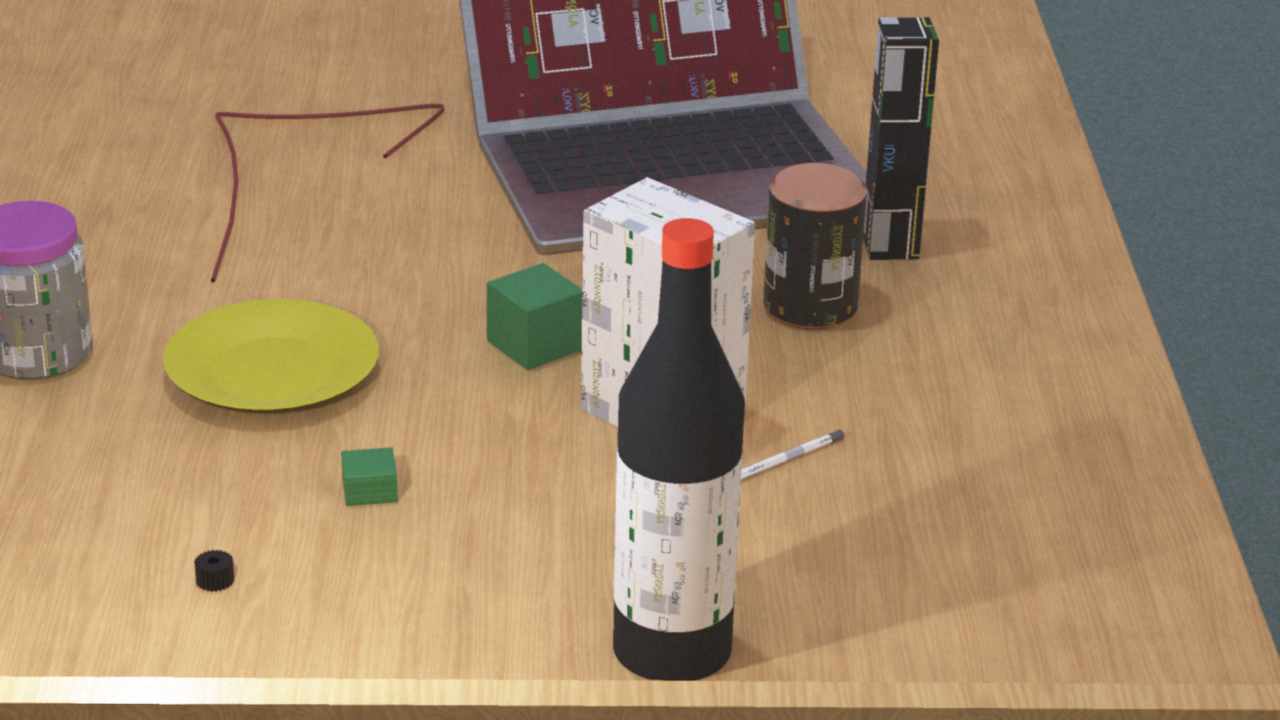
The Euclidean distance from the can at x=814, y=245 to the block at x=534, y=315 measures 22 cm.
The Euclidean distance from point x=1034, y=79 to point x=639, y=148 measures 41 cm.
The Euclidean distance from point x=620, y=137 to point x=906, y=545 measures 61 cm.
